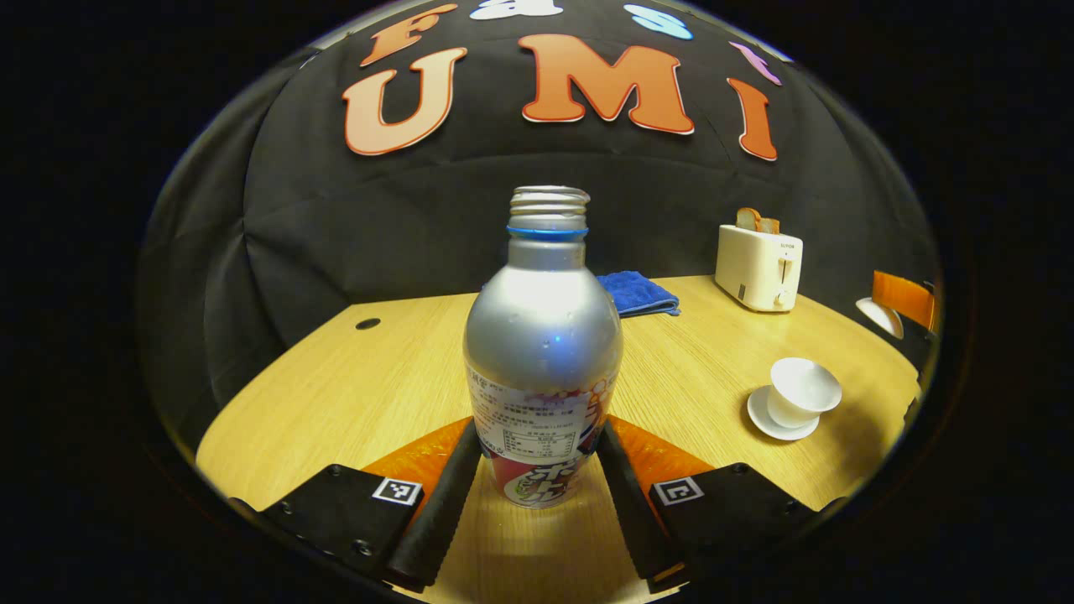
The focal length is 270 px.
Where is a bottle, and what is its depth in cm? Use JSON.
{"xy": [542, 341], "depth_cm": 7.6}
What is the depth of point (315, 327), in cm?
51.2
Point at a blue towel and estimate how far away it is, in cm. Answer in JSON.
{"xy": [643, 299], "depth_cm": 39.9}
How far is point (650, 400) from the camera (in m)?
0.208
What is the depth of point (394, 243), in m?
0.453
